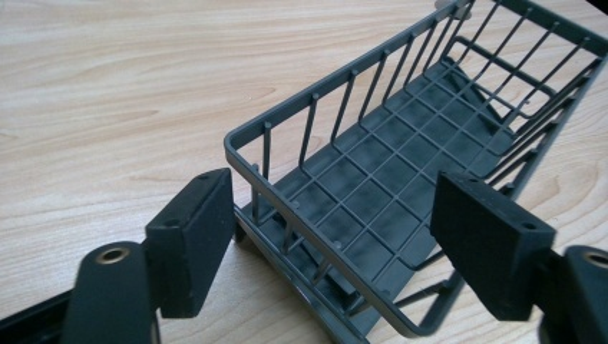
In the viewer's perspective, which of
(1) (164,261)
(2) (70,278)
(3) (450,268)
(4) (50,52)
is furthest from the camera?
(4) (50,52)

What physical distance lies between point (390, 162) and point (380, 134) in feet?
0.093

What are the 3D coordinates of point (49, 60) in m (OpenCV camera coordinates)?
(-0.213, -0.093, 0.258)

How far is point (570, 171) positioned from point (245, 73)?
30.0cm

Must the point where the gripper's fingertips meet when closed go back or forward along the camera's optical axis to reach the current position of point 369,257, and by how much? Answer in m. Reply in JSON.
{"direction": "forward", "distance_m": 0.080}

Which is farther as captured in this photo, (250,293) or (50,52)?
(50,52)

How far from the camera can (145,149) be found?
224mm

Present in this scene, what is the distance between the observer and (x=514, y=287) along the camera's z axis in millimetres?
67

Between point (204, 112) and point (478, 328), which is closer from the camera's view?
point (478, 328)

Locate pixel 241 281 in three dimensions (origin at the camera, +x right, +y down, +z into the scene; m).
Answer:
(-0.037, 0.065, 0.185)

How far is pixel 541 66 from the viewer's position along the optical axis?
35.5 cm

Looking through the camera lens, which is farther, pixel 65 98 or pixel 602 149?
pixel 602 149

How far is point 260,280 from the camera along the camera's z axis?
0.187 m

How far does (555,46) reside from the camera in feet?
1.264

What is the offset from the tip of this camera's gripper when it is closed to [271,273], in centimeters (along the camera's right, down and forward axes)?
(-2.9, 5.4, 7.7)

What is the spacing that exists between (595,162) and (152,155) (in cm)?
37.8

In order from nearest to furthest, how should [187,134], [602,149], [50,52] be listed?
[187,134]
[50,52]
[602,149]

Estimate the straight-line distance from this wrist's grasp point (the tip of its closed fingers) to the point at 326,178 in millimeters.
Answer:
108

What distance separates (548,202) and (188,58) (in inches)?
13.04

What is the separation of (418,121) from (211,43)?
0.205 meters

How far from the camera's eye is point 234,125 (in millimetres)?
248

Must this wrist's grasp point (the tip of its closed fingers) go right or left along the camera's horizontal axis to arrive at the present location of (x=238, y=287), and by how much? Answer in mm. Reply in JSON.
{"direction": "left", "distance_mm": 48}

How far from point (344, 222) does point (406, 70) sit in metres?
0.195

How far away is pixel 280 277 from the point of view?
19.0cm

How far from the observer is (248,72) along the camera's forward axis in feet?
0.930

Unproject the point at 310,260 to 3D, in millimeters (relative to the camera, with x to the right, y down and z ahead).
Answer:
(4, 53, 188)

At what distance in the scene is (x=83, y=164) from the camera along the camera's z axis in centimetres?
21.1
